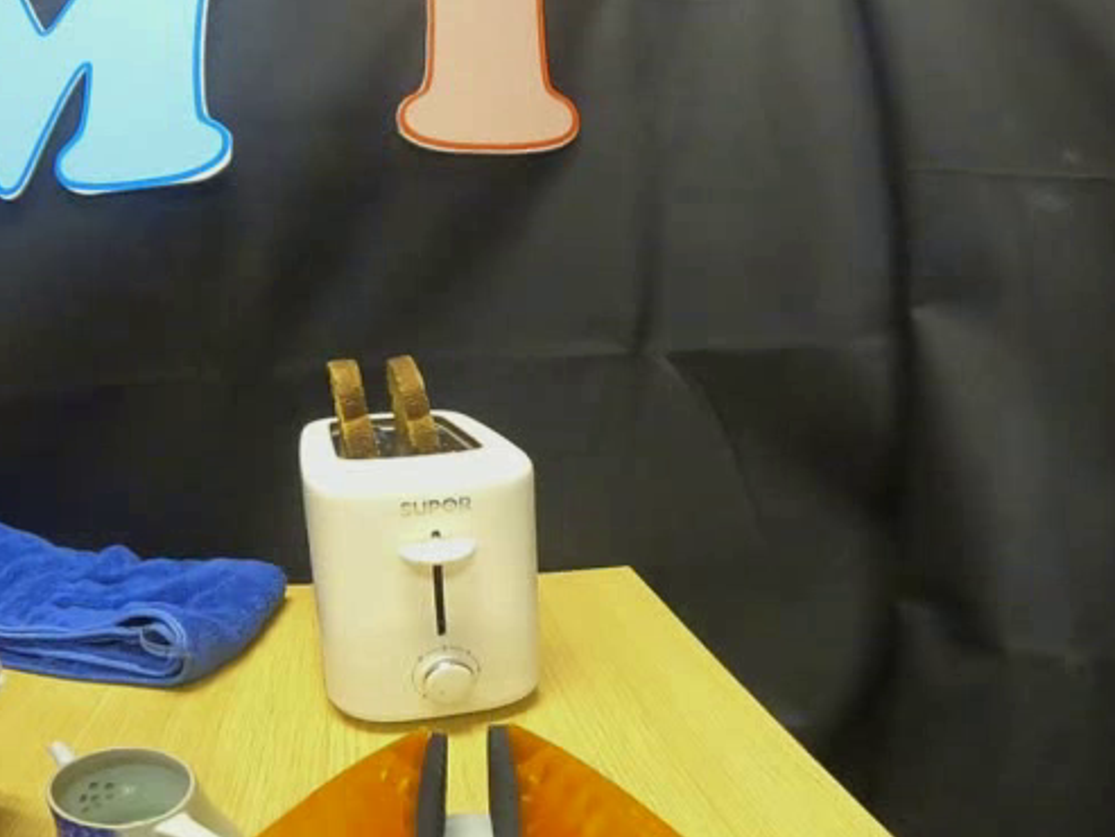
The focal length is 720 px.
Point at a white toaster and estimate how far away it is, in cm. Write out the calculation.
Location: (419, 519)
Edge pixels: (313, 572), (534, 558)
Apparent size = sqrt((534 - 313)^2 + (572 - 558)^2) = 221 px
True size: about 11.5 cm
Depth = focal length * true size / apparent size = 720 * 11.5 / 221 = 37.5 cm
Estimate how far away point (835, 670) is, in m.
0.526
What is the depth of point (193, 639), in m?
0.405
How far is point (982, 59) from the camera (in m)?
0.379
